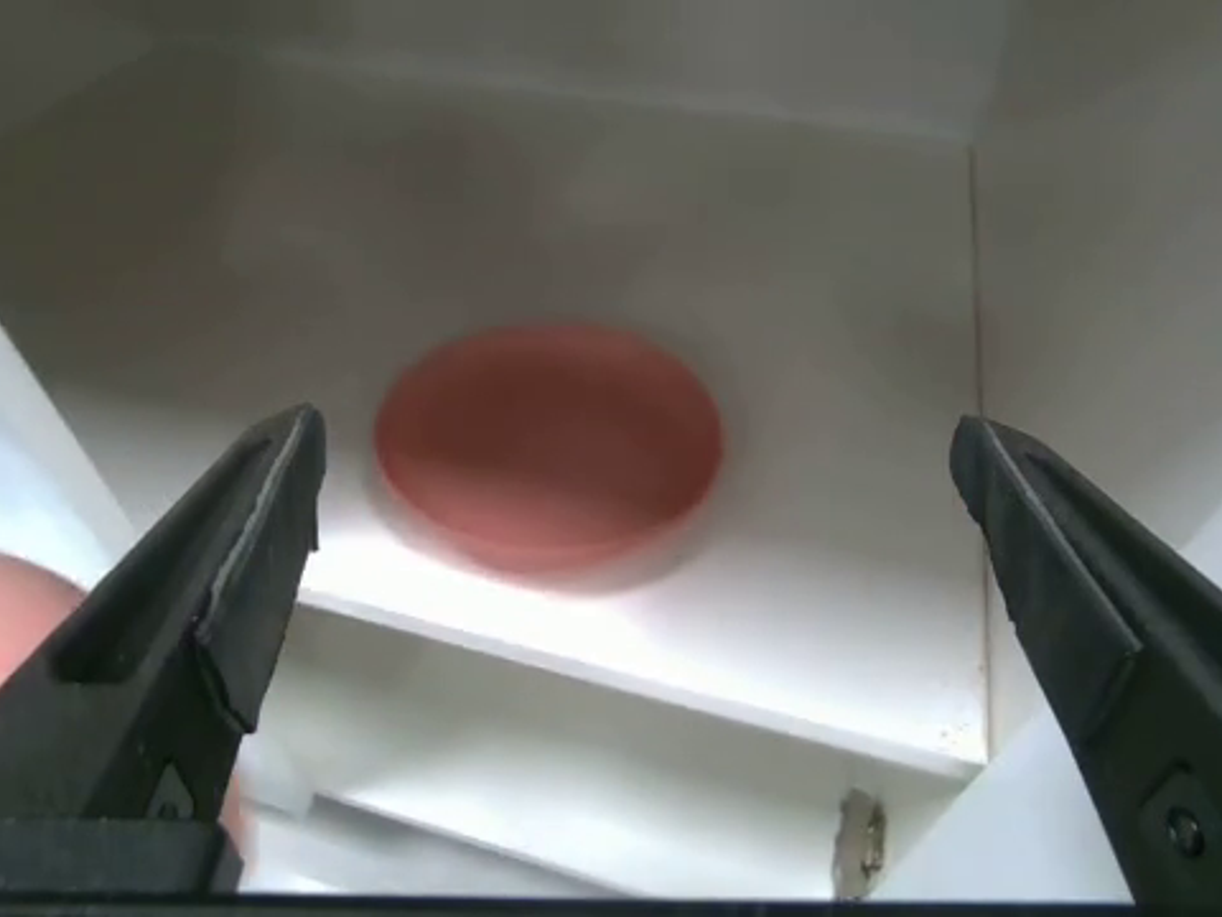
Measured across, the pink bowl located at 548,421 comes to 173 millimetres.
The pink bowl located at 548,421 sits 433 millimetres from the camera.
